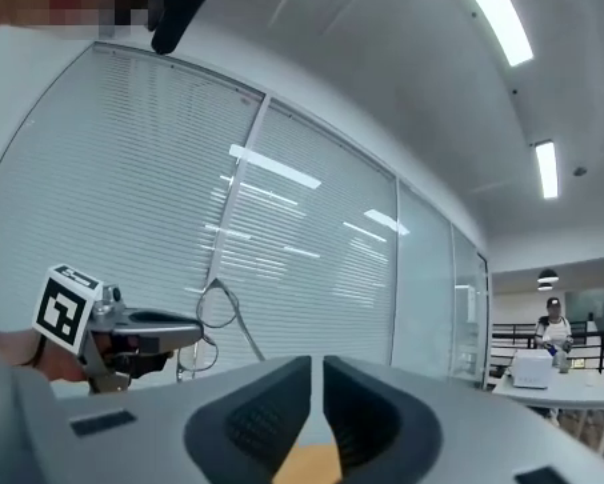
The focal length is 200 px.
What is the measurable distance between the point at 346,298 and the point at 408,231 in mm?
829

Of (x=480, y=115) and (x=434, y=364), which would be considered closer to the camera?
(x=434, y=364)

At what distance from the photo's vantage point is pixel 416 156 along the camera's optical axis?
5.937 ft

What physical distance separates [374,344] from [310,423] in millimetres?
568

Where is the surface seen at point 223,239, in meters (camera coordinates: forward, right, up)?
(0.770, -0.310, 0.013)

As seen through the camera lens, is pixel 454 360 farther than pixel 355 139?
Yes

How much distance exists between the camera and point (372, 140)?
56.01 inches

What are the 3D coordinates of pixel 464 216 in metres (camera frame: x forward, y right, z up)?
(2.369, 2.307, 0.399)

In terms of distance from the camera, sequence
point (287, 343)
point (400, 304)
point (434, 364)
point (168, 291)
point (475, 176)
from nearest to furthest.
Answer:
point (168, 291) < point (287, 343) < point (400, 304) < point (434, 364) < point (475, 176)

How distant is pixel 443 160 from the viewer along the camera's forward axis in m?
2.366

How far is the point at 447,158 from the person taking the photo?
7.645ft

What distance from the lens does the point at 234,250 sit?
0.782 metres

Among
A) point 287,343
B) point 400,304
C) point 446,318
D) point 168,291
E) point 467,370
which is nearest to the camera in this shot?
point 168,291

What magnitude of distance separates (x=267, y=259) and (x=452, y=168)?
10.058 ft

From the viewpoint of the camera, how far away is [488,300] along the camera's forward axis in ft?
9.009

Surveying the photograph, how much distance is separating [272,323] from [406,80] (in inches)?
100.58

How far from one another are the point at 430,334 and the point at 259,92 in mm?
2121

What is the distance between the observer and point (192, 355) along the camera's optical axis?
62.4 cm

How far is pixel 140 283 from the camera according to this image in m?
0.594

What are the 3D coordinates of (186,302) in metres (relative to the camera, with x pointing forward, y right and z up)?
(0.661, -0.423, -0.211)

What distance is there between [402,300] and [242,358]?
3.532ft

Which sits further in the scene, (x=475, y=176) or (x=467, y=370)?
(x=475, y=176)

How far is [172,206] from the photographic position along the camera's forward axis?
69.9cm
